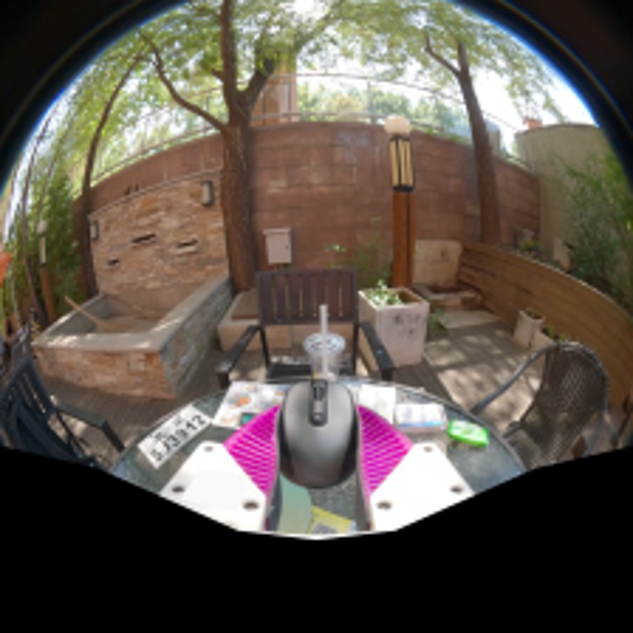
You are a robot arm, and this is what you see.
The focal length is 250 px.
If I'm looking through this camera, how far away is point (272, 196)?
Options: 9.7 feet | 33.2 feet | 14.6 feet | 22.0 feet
9.7 feet
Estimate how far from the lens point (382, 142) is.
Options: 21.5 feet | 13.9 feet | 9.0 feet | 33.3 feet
9.0 feet
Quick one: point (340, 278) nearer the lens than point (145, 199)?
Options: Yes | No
Yes
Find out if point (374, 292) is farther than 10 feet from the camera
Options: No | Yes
No
